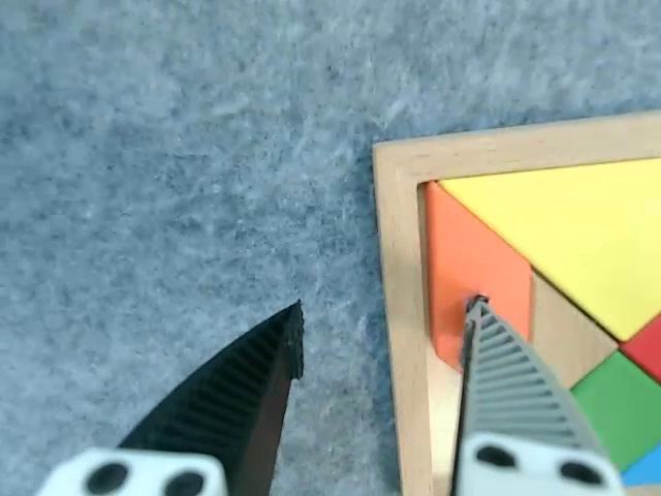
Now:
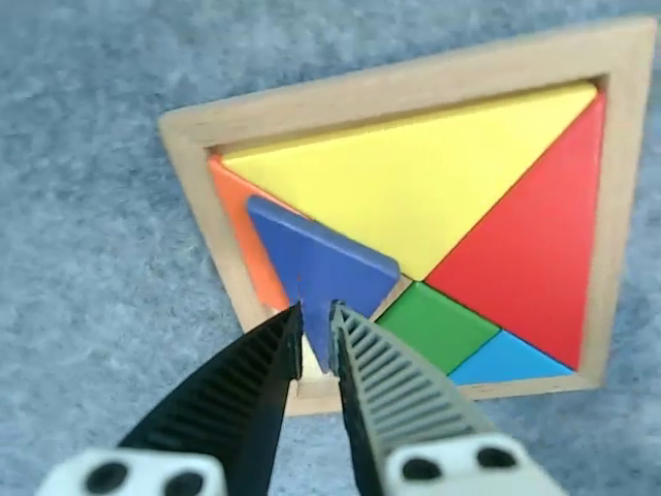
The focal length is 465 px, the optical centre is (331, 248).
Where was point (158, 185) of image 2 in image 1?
[336, 225]
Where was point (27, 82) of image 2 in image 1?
[227, 98]
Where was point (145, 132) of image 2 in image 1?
[343, 164]
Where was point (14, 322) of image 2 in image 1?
[102, 384]
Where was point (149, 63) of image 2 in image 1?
[369, 92]
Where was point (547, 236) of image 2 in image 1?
out of view
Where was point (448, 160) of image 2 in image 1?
out of view
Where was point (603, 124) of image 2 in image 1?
out of view
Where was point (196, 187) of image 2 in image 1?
[394, 227]
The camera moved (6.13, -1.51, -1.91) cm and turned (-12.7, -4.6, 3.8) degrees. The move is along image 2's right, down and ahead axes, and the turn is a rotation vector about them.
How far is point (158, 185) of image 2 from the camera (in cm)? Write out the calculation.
In image 1: (336, 225)
Lens distortion: small
With the camera's turn undone = (336, 225) rotated by (12.7, 4.6, -3.8) degrees = (369, 117)
Disparity in x = 369 − 158 = 211 px
Pixels from centre = 369 − 331 = 38 px
Depth = (focal length × move right − pixels from centre × move ahead) ÷ disparity = (465 × 6.13 − 38 × (-1.91)) ÷ 211 = (2850.45 − (-72.58)) ÷ 211 = 2923.03 ÷ 211 = 13.9 cm
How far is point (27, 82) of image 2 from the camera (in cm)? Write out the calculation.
In image 1: (227, 98)
Lens distortion: small
With the camera's turn undone = (227, 98) rotated by (12.7, 4.6, -3.8) degrees = (243, -16)
Disparity in x = 243 − 27 = 216 px
Pixels from centre = 243 − 331 = -88 px
Depth = (focal length × move right − pixels from centre × move ahead) ÷ disparity = (465 × 6.13 − (-88) × (-1.91)) ÷ 216 = (2850.45 − 168.08) ÷ 216 = 2682.37 ÷ 216 = 12.4 cm
